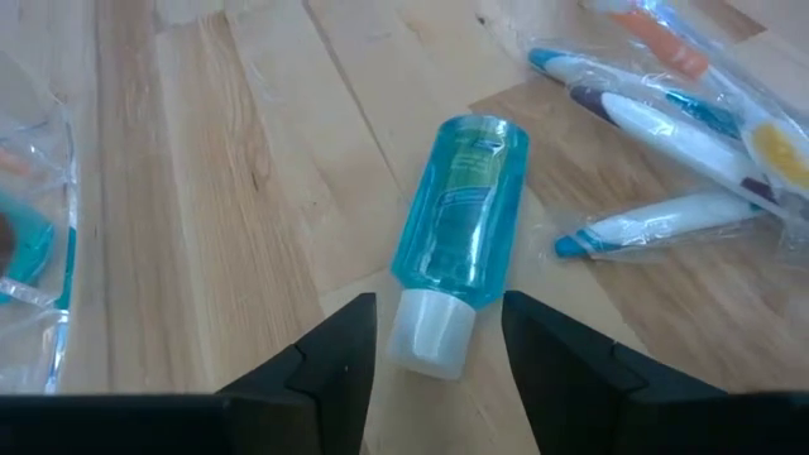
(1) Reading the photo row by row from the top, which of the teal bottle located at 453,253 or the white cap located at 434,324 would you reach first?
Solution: The teal bottle.
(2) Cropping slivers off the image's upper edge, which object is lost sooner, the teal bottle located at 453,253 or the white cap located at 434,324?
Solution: The teal bottle.
